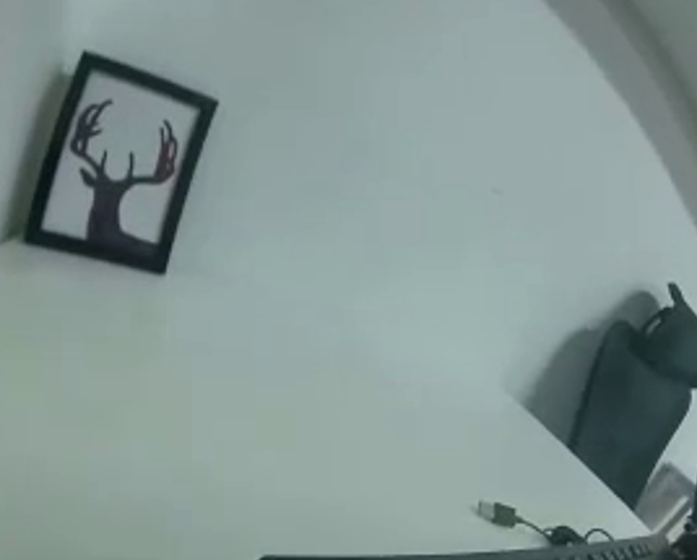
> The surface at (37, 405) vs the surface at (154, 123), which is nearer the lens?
The surface at (37, 405).
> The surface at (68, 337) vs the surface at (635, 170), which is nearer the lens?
The surface at (68, 337).
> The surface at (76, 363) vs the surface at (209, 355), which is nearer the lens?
The surface at (76, 363).
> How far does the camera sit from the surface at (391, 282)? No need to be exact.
About 0.58 m.
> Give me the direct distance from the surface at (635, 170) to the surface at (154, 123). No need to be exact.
About 0.80 m.
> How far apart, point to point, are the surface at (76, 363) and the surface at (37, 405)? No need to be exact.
About 0.05 m.
